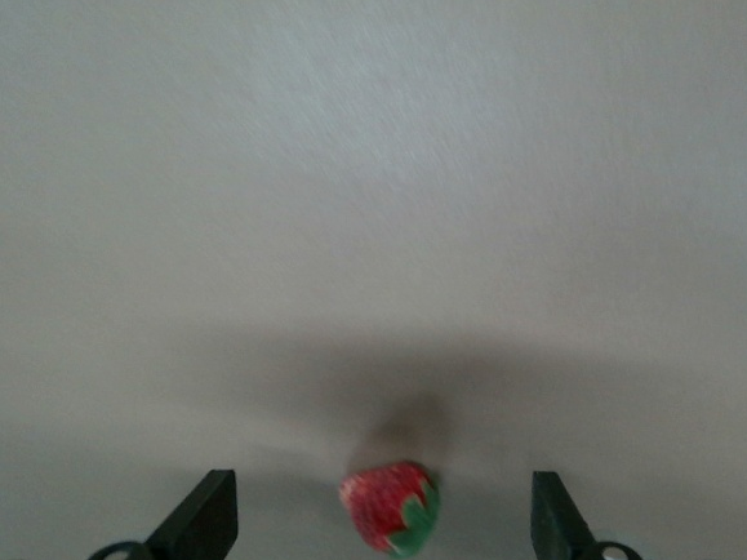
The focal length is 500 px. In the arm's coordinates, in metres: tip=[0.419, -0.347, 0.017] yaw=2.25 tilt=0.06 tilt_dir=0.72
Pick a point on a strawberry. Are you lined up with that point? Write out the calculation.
Strawberry: at (391, 501)
Going straight down, the gripper lands at: (389, 448)
Error right in the picture ≈ 0.002 m
Error up in the picture ≈ -0.009 m
Picture right, in the arm's axes = (cos(yaw), sin(yaw)) = (cos(2.25), sin(2.25)) = (-0.628, 0.778)
Picture up, in the arm's axes = (-sin(yaw), cos(yaw)) = (-0.778, -0.628)
Move = error right · picture right + error up · picture up = 0.002 · (-0.628, 0.778) + (-0.009) · (-0.778, -0.628) = (0.006, 0.007) m
New position = tip + move = (0.419, -0.347) + (0.006, 0.007) = (0.425, -0.340) m
Distance to move = √(0.006² + 0.007²) = 0.009 m
Lined up (within 0.02 m)? 0.009 < 0.02, so yes
